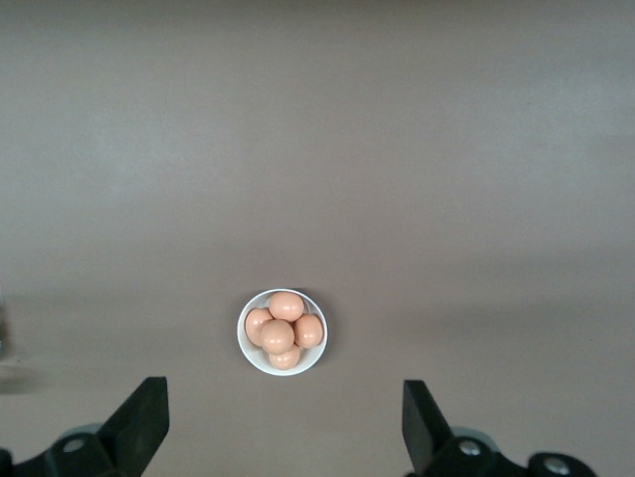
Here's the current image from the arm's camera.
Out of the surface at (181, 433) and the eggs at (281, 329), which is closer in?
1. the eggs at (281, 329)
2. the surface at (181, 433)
1
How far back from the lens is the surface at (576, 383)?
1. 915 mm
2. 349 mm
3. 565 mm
3
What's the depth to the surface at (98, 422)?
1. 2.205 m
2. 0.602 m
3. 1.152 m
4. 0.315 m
2
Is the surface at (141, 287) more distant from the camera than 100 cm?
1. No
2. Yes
1
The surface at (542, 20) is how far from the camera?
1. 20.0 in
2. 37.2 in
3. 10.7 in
1
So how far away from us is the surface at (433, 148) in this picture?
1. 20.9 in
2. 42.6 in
1
